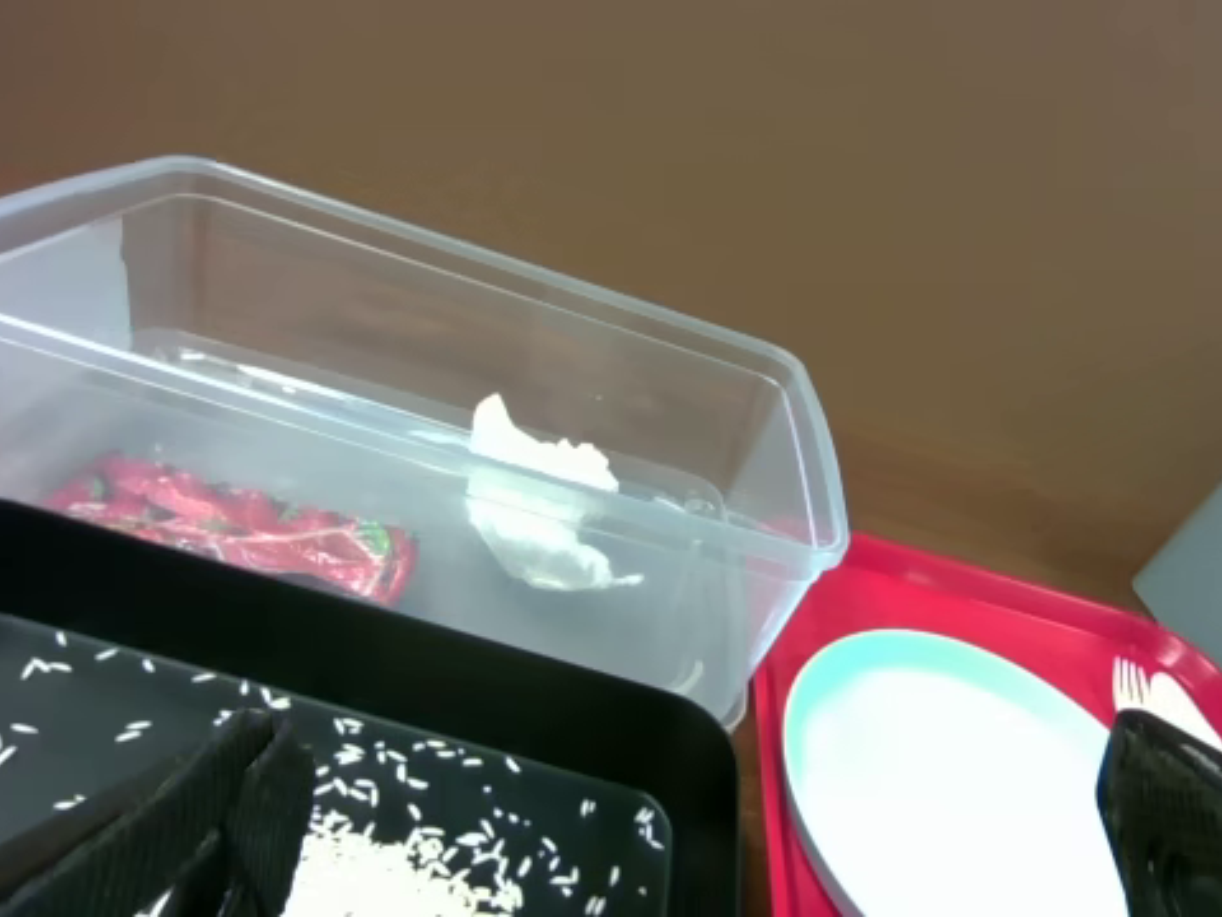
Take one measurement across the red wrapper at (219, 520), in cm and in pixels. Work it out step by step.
Actual size ≈ 12.6 cm
Edge pixels: (74, 481), (410, 572)
Size in pixels = √((410 − 74)² + (572 − 481)²) = 348 px
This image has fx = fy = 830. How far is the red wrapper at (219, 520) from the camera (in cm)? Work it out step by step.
Distance from the camera = focal length × actual size / size in pixels = 830 × 12.6 / 348 = 30.1 cm
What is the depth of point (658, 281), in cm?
59.3
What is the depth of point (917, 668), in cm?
39.4
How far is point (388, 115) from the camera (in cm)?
53.6
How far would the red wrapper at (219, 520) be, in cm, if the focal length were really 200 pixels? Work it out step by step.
Distance from the camera = focal length × actual size / size in pixels = 200 × 12.6 / 348 = 7.2 cm
